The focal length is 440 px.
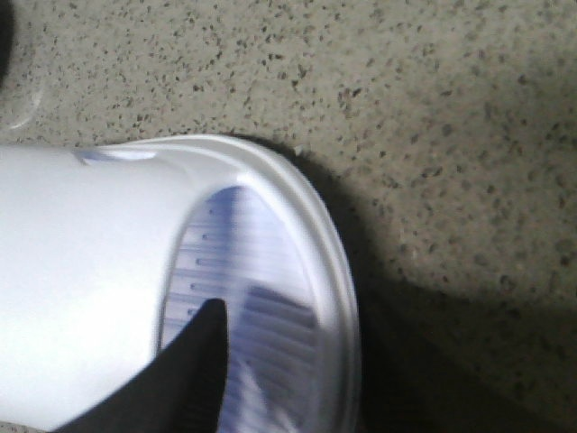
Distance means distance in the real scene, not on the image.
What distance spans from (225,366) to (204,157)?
0.193ft

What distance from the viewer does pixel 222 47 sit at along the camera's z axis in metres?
0.167

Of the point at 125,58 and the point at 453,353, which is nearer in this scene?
the point at 453,353

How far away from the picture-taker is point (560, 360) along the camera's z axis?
10.3 centimetres

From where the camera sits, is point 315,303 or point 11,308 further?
point 11,308

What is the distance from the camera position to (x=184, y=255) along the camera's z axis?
0.138m

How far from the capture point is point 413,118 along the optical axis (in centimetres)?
12.7

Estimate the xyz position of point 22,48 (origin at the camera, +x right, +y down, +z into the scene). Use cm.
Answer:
(-14.6, -8.6, 24.1)

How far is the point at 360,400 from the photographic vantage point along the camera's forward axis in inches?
4.15

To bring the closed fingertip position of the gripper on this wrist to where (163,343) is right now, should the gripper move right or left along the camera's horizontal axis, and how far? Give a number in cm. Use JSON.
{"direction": "left", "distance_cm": 3.3}

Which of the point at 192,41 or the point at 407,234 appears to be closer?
the point at 407,234

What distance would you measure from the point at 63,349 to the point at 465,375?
99 millimetres

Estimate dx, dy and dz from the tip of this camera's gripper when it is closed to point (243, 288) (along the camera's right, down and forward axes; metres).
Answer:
(-0.014, -0.009, 0.008)

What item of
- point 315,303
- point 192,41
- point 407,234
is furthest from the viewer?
point 192,41

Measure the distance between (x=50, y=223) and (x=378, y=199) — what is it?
9.4 centimetres

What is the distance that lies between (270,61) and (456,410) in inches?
4.92

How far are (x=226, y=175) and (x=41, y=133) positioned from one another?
0.487ft

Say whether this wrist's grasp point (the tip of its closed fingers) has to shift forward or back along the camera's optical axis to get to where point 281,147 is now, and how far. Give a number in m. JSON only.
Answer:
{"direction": "forward", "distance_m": 0.031}

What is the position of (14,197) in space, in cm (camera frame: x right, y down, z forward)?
(-8.4, -0.3, 13.4)

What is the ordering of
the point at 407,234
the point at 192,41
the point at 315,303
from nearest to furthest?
the point at 315,303 < the point at 407,234 < the point at 192,41

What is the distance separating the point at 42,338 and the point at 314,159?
0.303ft

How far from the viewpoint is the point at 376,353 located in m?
0.093

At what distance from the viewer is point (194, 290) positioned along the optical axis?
13.0 cm

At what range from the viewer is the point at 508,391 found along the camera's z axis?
10.8 cm

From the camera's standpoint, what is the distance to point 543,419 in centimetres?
10.3

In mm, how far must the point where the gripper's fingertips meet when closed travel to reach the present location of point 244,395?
23

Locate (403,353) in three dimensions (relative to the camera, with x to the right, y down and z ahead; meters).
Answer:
(0.021, 0.027, 0.083)
